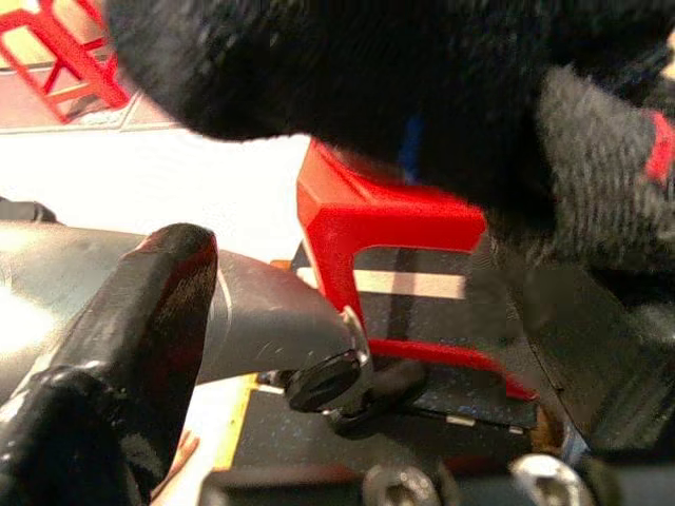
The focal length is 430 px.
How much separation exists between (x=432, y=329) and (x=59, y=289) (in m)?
0.62

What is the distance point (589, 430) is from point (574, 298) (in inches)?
1.03

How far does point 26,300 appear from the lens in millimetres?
176

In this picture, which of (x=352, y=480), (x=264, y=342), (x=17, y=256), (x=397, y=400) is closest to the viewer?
(x=352, y=480)

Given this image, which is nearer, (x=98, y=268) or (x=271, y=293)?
(x=98, y=268)

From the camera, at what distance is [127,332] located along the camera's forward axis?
2.38 inches

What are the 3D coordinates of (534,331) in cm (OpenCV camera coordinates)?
(3.8, 1.6, 8.2)

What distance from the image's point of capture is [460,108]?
0.06 meters

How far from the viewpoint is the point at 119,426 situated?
2.30 inches

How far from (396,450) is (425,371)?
13.5 cm

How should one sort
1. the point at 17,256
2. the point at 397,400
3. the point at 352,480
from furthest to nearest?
the point at 397,400 → the point at 17,256 → the point at 352,480

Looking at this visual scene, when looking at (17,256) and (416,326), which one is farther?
(416,326)

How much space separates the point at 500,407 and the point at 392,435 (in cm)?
17.3

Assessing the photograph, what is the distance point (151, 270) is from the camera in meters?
0.07

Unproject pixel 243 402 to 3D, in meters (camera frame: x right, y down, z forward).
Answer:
(-0.171, 0.275, 0.770)

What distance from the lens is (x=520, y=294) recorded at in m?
0.08

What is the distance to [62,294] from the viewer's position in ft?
0.60

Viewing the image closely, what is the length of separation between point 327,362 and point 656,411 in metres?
0.35

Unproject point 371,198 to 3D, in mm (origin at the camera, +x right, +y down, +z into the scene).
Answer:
(31, -46, 389)

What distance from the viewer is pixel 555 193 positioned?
2.20 inches

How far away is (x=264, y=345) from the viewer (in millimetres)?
301

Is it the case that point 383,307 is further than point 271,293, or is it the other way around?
point 383,307

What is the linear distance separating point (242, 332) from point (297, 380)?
0.516ft
